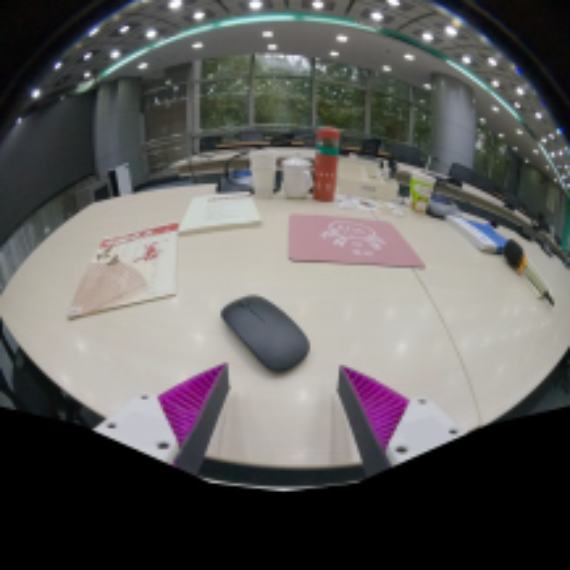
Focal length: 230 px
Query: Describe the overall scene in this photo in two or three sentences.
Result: A gripper reaches over a pale table in a large indoor room with many ceiling lights and tall windows showing trees outside. On the table are a computer mouse, a mat, some booklets, and a group of cups and other items towards the back.
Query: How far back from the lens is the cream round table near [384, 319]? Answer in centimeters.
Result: I'd estimate 27.4 cm.
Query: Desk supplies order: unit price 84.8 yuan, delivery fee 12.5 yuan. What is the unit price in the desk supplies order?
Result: The unit price is 84.8 yuan.
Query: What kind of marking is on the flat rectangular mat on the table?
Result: A white line drawing
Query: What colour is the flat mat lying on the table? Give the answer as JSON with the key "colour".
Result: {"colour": "pink"}
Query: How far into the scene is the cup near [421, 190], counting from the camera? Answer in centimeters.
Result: Somewhere near 56.8 cm.
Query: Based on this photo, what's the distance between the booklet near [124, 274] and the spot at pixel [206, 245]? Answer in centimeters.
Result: My estimate is 16.5 cm.
